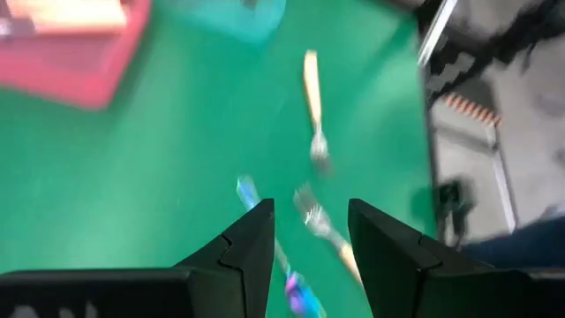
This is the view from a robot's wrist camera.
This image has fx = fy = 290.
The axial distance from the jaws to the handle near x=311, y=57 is 40.1 cm.
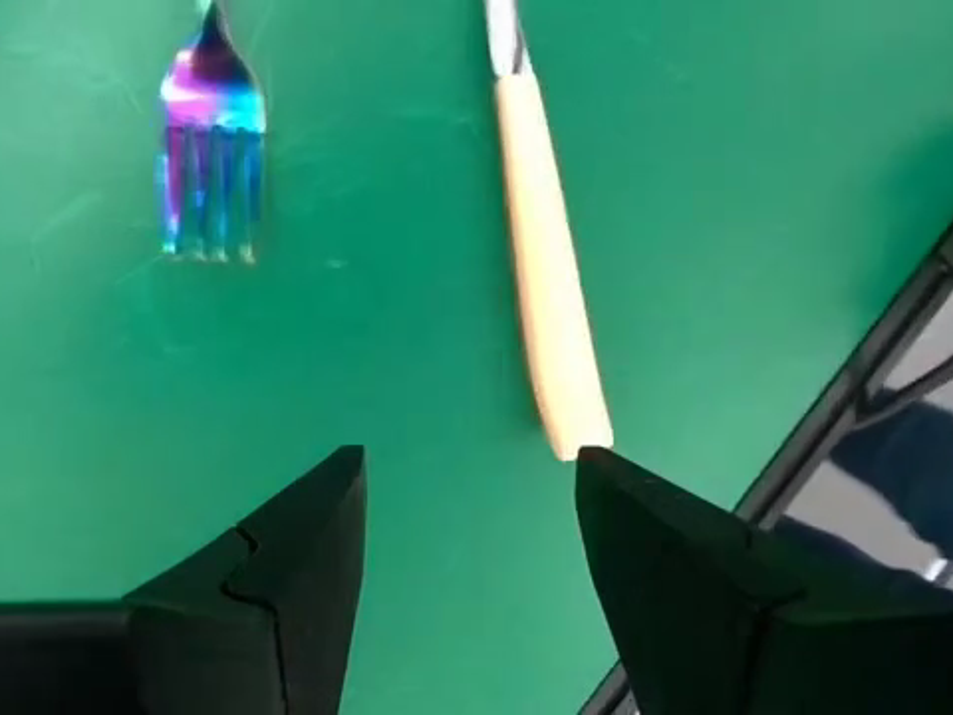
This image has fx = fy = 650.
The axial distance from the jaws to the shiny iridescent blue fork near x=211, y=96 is 6.8 cm.
